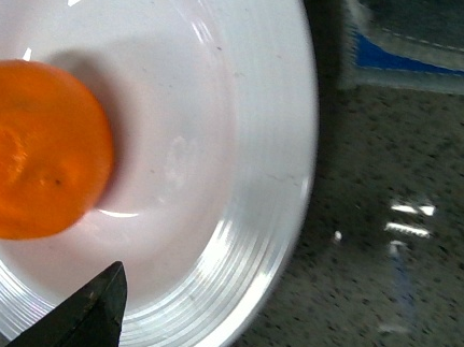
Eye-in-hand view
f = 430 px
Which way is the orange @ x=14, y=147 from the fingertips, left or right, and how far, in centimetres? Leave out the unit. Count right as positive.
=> -9.4
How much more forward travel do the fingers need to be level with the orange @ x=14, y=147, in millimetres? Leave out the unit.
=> 60
